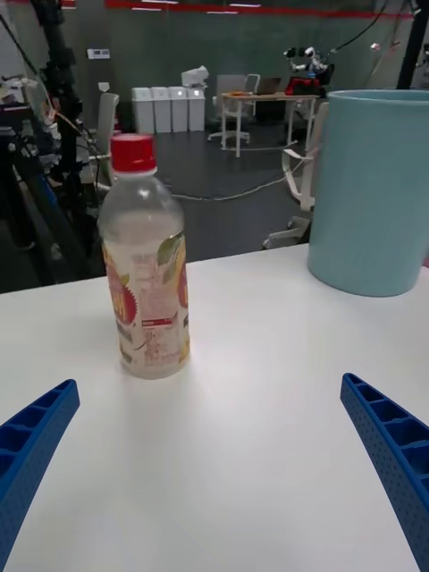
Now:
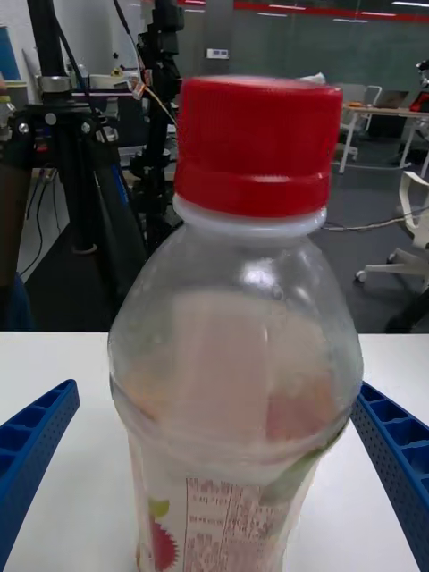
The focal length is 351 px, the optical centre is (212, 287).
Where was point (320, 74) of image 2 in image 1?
[202, 67]
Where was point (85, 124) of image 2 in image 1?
[10, 144]
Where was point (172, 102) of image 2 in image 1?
[77, 119]
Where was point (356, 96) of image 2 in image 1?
[238, 85]
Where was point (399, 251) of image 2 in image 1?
[296, 218]
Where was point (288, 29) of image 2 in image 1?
[164, 25]
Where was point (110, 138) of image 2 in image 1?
[33, 153]
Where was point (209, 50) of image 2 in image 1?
[89, 50]
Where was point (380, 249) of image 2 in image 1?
[280, 220]
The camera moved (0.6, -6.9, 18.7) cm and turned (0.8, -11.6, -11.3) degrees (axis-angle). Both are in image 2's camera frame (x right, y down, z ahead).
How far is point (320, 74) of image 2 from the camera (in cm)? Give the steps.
In image 1: (202, 67)
Lens distortion: small
Corrected for the turn = (202, 67) rotated by (-0.8, 11.6, 11.3) degrees = (317, 77)
Shift in x = 317 - 320 = -3 px, too small to triangulate
Depth ~ 558.3 cm
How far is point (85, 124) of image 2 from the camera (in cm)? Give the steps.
In image 1: (10, 144)
Lens distortion: small
Corrected for the turn = (10, 144) rotated by (-0.8, 11.6, 11.3) degrees = (124, 134)
Shift in x = 124 - 85 = 39 px
Pixels from centre = 124 - 212 = -88 px
Depth = (focal length * move right - pixels from centre * move ahead) / shift = (351 * 0.6 - (-88) * 18.7) / 39 = (210.6 - (-1645.6)) / 39 = 1856.2 / 39 = 47.6 cm
